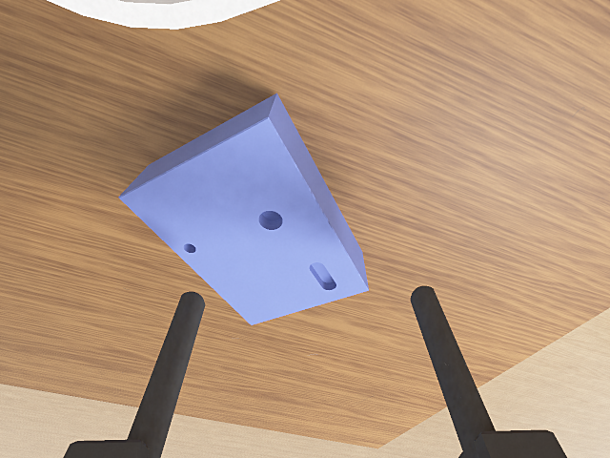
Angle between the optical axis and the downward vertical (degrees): 38 degrees
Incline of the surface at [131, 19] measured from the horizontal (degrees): 0 degrees
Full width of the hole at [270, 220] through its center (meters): 0.011 m
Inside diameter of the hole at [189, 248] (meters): 0.006 m
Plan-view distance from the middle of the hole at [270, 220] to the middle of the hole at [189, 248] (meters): 0.047 m
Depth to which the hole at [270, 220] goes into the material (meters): 0.008 m
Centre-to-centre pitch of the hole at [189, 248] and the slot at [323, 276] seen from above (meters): 0.071 m
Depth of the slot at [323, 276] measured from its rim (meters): 0.005 m
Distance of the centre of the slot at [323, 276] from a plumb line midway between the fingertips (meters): 0.017 m
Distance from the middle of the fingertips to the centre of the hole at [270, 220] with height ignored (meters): 0.029 m
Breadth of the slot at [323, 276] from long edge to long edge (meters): 0.008 m
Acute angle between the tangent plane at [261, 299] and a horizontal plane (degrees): 0 degrees
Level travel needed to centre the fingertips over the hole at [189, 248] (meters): 0.061 m
